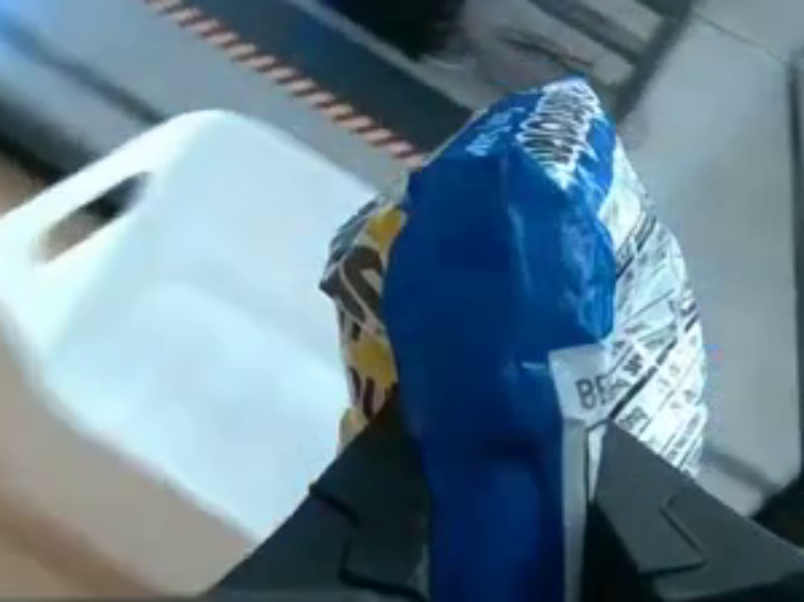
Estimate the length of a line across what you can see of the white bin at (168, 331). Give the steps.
Real span ≈ 15.2 cm
Edge pixels: (128, 571), (182, 117)
Span in the image = √((182 − 128)² + (571 − 117)²) = 457 px
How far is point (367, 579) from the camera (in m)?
0.060
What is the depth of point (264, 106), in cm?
223.0
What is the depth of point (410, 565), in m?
0.063
